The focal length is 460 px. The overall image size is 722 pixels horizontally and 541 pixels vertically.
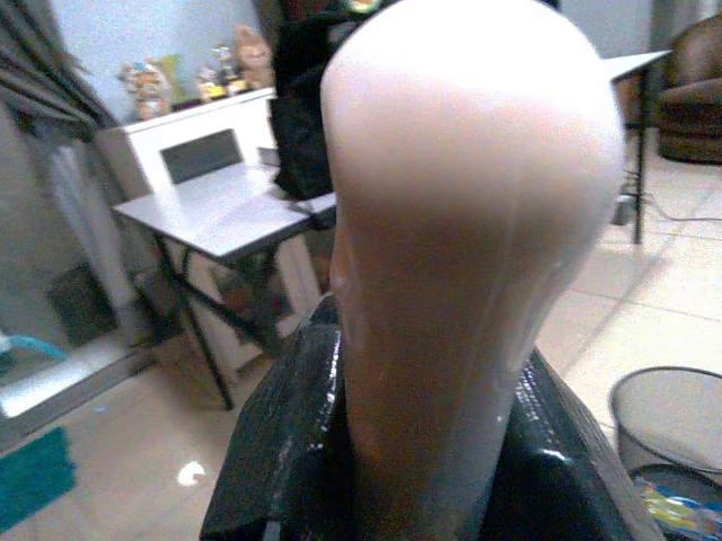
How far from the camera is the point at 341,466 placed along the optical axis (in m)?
0.059

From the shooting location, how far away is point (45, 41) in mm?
1112

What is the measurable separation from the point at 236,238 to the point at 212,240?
0.043m

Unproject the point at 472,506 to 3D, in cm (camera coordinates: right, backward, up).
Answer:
(1.4, -5.9, -3.1)

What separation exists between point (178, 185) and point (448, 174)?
1089mm

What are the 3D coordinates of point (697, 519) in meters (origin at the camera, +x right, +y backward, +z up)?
(0.569, -0.770, -0.422)

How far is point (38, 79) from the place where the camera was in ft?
3.703

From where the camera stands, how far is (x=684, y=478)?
822 millimetres

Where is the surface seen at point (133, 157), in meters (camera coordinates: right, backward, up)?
(-0.534, -1.063, 0.265)

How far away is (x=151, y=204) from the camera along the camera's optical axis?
941 mm

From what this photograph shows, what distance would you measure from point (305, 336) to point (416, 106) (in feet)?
0.116

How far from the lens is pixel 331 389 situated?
0.060 metres

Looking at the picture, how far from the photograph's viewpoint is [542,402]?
0.061m

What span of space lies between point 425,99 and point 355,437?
44 millimetres

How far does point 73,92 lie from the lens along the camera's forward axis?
46.25 inches

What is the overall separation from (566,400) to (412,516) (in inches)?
1.06

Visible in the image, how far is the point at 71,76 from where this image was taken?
1162mm

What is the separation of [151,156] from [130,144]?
5.1 centimetres
